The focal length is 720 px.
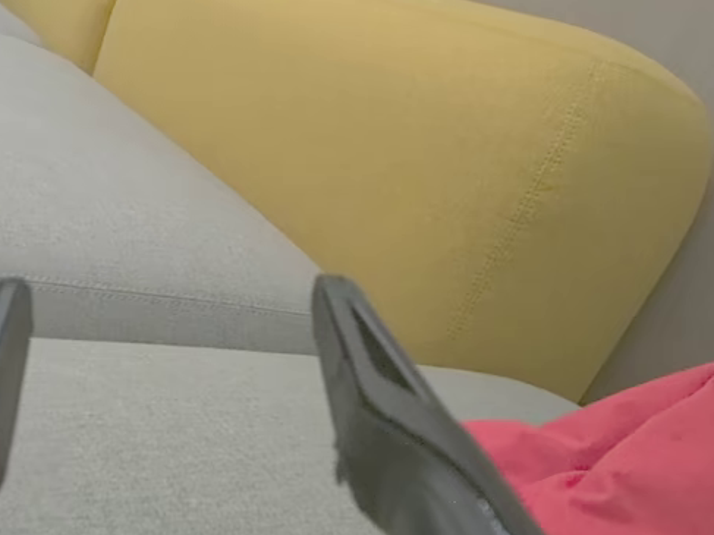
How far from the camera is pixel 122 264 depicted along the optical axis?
56.1cm

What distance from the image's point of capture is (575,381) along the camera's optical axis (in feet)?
3.018

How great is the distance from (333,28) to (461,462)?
3.074 ft

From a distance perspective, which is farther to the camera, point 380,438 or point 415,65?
point 415,65

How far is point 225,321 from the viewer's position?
0.615 m

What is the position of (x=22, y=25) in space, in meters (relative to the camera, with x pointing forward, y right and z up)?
(1.652, -0.830, 0.618)

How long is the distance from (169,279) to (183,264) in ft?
0.101

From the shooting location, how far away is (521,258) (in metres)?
0.761

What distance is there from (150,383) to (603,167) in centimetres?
54.0

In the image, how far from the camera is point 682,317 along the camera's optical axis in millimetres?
937

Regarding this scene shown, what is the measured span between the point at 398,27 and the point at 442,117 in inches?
6.34

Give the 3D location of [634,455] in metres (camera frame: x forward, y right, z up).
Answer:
(0.345, 0.114, -0.080)

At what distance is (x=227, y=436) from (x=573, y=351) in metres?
0.617

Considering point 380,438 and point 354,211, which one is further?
point 354,211

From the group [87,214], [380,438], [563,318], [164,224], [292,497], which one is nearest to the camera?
[380,438]

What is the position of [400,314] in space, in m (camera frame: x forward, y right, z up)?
(0.795, 0.042, -0.049)

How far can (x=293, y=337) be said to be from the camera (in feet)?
2.216

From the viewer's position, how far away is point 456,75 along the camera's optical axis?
2.635 ft

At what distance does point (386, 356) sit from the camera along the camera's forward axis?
93 millimetres

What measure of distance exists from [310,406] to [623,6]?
2.733 feet

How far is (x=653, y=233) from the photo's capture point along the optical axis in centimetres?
86.3

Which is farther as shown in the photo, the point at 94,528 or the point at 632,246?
the point at 632,246

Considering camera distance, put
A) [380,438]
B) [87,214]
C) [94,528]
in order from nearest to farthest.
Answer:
[380,438], [94,528], [87,214]
